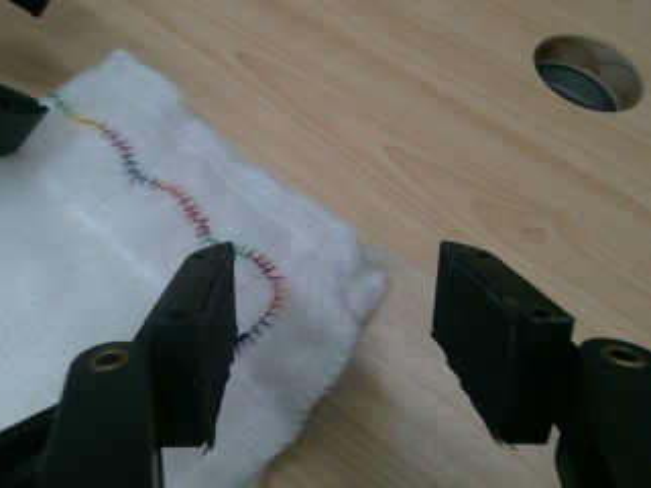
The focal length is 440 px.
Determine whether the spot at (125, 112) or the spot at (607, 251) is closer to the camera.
spot at (125, 112)

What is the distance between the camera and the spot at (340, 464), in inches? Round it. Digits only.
5

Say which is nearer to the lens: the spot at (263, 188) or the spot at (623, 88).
spot at (263, 188)

